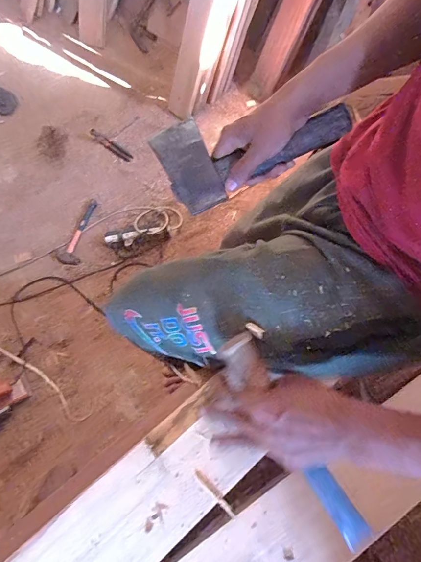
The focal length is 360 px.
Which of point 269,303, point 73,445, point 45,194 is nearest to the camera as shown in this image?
point 269,303

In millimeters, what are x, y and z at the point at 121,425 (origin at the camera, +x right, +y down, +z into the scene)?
(-283, 434, 1162)

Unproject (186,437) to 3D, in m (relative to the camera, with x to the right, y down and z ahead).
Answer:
(-0.032, 0.189, 0.472)

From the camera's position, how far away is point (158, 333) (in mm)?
486

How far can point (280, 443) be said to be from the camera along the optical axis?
38.1cm

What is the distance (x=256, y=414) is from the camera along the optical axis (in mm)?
392

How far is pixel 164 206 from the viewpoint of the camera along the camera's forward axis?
1360 millimetres

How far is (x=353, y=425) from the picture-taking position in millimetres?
352

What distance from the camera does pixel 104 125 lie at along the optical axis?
58.17 inches

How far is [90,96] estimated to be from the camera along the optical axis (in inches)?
61.84

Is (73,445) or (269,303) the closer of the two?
(269,303)

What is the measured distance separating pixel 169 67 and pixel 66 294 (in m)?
1.207

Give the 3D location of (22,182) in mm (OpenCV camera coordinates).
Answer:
(-800, -429, 1428)

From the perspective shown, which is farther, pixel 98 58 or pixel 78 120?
pixel 98 58

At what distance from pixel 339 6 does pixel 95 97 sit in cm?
111.7

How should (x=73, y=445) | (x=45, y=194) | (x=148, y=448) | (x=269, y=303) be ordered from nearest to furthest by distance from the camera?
(x=269, y=303) < (x=148, y=448) < (x=73, y=445) < (x=45, y=194)

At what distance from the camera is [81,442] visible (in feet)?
3.673

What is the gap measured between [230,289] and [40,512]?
38.96 inches

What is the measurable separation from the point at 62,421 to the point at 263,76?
5.192 ft

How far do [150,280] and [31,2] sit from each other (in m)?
1.697

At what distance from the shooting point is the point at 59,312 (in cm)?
126.2

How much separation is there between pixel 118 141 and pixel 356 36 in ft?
4.182
